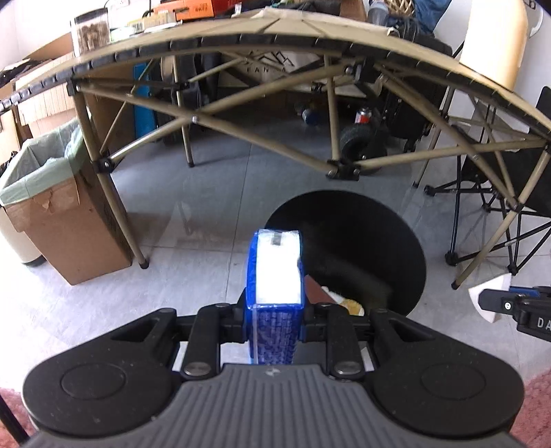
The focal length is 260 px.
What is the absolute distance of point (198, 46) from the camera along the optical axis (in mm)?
166

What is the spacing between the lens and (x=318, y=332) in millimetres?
96

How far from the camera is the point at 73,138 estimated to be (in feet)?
1.13

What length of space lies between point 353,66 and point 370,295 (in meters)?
0.38

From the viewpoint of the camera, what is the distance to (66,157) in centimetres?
32.2

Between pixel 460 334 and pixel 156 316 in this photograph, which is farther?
pixel 460 334

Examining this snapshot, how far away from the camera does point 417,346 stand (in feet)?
0.21

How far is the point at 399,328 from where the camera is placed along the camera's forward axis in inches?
3.19

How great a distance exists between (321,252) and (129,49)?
1.413 feet

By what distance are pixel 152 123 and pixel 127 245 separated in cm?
59.2

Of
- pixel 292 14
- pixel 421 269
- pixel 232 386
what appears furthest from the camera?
pixel 292 14

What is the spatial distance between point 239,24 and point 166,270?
1.765 ft

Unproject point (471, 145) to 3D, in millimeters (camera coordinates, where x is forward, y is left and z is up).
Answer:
(279, -287, 123)

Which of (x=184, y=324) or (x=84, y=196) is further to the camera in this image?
(x=84, y=196)

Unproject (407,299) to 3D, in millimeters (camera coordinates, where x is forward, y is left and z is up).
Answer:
(295, -173, -89)

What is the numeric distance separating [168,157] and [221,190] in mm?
309

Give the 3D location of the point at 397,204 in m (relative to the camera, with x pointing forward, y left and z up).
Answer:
(0.772, -0.403, 0.086)

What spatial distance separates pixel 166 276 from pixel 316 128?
88.0 centimetres

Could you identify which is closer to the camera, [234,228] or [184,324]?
[184,324]

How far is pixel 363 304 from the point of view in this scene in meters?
0.47

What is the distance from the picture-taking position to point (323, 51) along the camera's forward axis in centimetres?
16.8

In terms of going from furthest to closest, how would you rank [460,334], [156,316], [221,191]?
[221,191]
[460,334]
[156,316]

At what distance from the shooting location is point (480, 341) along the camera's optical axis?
45.4 cm
